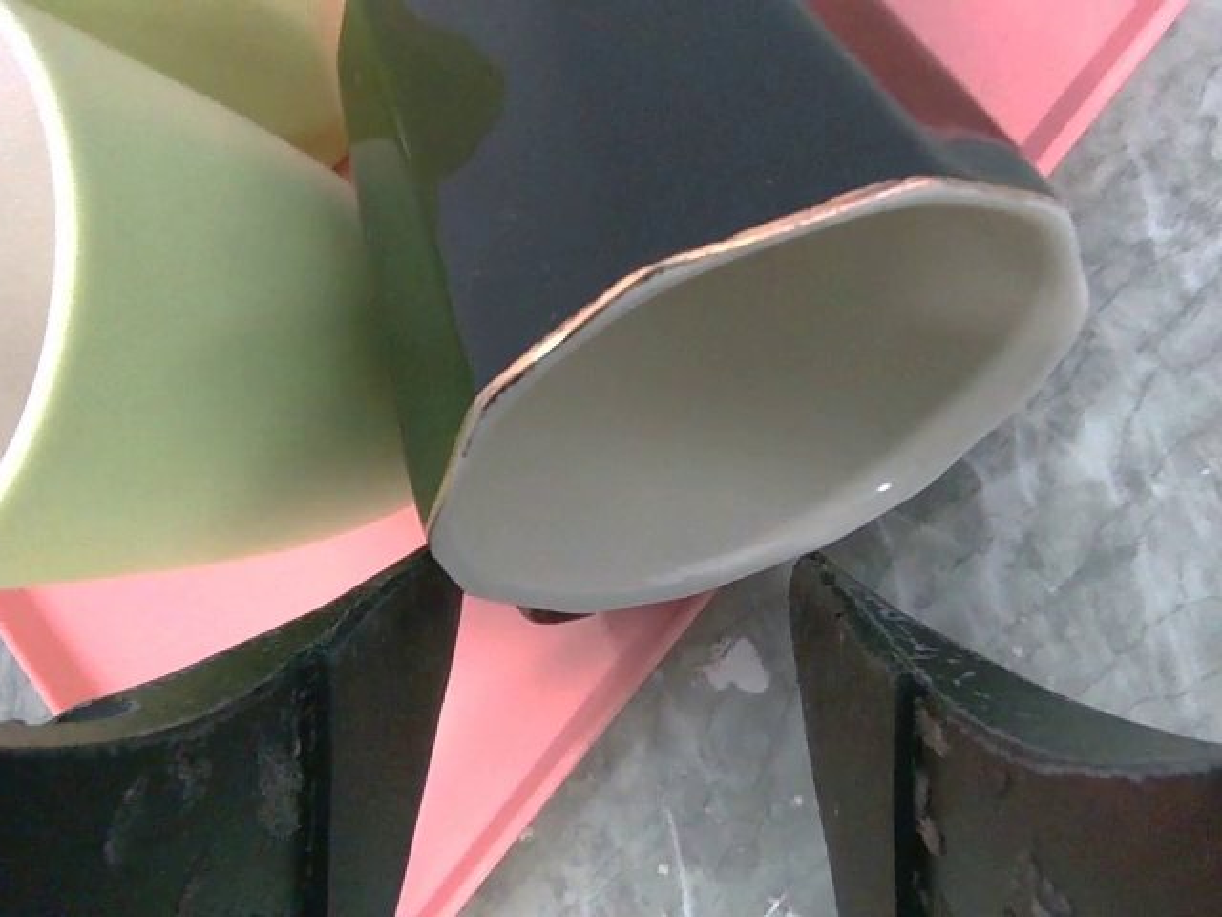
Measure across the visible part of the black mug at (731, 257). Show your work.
True size ≈ 8.3 cm
Opposite edges: (387, 322), (1053, 198)
Size in pixels = √((1053 - 387)² + (322 - 198)²) = 677 px
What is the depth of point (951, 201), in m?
0.08
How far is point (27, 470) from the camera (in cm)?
9.2
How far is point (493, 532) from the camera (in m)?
0.11
